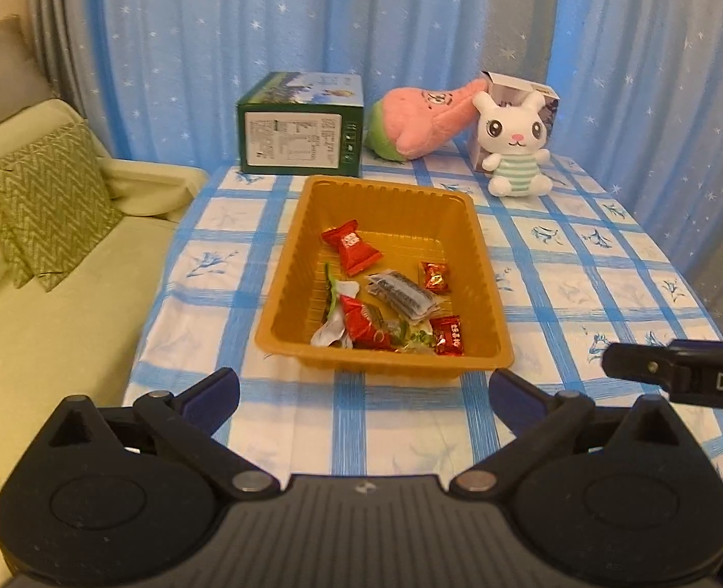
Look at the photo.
1. What's the depth to the pink plush at (426,118), in inches? Digits only.
24.3
2. Determine whether the silver-grey packet at (401,295) is positioned farther from the camera than the orange plastic tray at (323,195). Answer yes or no.
No.
3. Estimate how far from the lens point (617,164) is. Report lengths in inches. Digits only.
31.3
4. Tell me the distance from the viewpoint to point (577,120). Report lengths in inches. Digits only.
30.6
5. Report the depth value at the white bunny plush at (513,141). Report lengths in inches. Digits only.
22.0
6. Please verify whether the lens is less than 14 inches from the green carton at (301,125). Answer yes or no.
No.
7. From where this photo was taken, how far away is point (468,216), in inches? Digits only.
17.5
